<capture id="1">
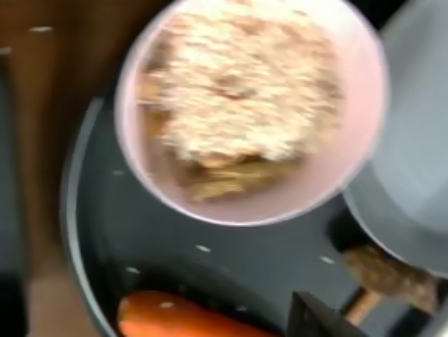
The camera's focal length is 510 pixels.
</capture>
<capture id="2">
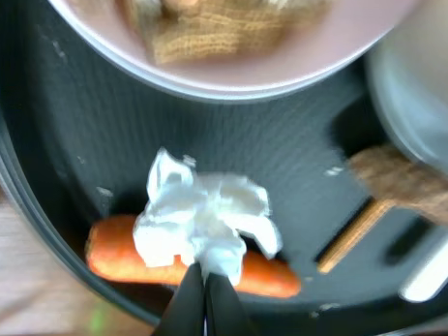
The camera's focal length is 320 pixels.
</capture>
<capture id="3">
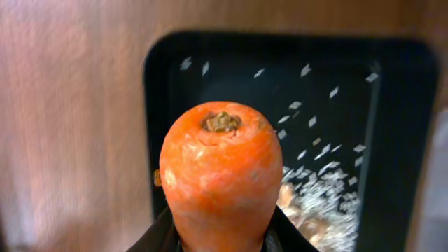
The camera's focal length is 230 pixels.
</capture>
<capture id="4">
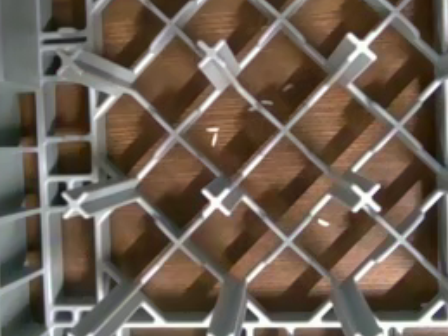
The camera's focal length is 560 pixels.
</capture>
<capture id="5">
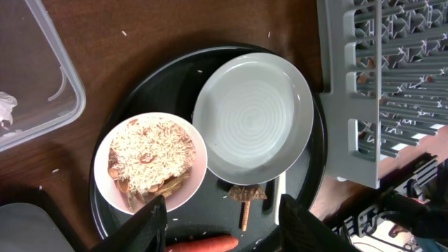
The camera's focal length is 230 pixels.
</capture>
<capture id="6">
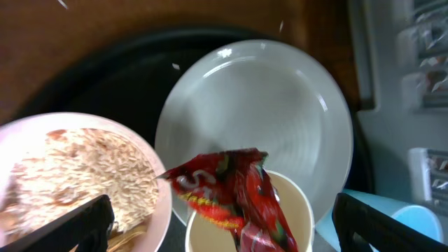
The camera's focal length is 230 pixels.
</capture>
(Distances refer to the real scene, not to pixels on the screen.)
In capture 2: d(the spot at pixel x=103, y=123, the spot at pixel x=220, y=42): 0.070m
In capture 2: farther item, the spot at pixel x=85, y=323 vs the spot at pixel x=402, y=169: the spot at pixel x=85, y=323
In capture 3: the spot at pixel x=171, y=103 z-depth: 0.167m
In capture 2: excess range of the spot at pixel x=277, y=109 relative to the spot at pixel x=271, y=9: 0.049m
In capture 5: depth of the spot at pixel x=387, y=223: 0.510m
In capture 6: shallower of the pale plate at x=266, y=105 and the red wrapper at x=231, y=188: the red wrapper
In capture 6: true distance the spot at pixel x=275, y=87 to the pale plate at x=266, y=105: 0.019m
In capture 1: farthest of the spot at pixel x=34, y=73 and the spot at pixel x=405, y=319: the spot at pixel x=405, y=319
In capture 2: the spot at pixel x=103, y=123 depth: 0.138m
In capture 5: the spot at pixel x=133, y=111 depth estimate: 0.270m
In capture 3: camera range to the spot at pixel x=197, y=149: 0.063m
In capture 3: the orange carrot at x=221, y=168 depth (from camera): 0.060m
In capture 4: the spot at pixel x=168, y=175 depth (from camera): 0.298m
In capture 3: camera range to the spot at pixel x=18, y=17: 0.147m
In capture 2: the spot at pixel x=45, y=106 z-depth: 0.130m
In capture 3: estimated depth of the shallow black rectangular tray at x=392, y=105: 0.190m
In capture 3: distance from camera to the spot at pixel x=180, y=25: 0.159m
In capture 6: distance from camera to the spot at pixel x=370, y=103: 0.252m
